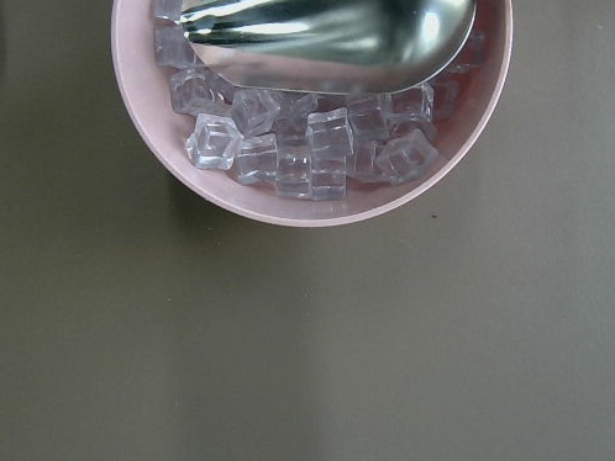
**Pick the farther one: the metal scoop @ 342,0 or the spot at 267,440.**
The spot at 267,440

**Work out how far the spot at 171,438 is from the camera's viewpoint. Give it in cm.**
About 38.7cm

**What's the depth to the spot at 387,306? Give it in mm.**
About 373mm

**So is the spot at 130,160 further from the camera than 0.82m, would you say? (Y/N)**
N

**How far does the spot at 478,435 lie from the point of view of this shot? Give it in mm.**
About 367mm

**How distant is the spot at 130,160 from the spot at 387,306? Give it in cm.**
About 19.7cm

